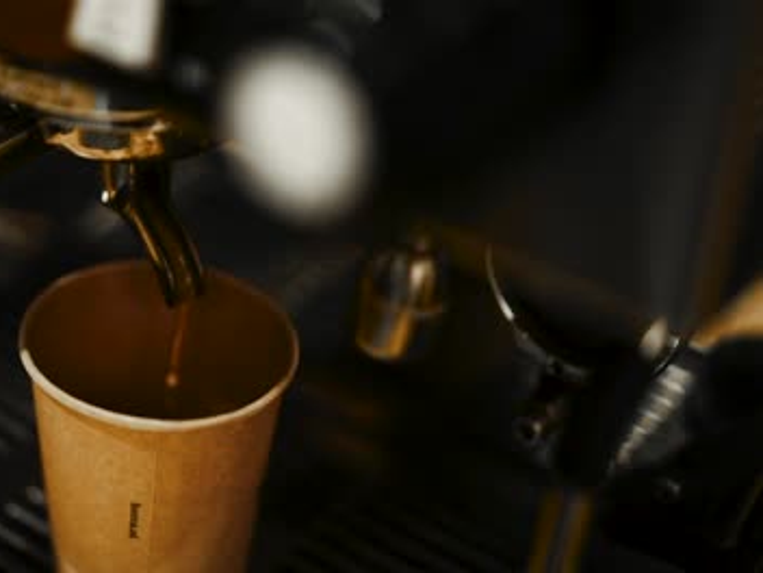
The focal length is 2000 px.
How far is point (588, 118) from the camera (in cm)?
44.4
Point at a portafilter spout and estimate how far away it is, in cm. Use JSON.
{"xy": [154, 224], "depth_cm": 59.5}
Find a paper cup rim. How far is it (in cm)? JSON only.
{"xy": [150, 419], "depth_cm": 58.2}
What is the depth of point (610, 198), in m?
0.44
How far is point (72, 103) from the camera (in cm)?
52.1
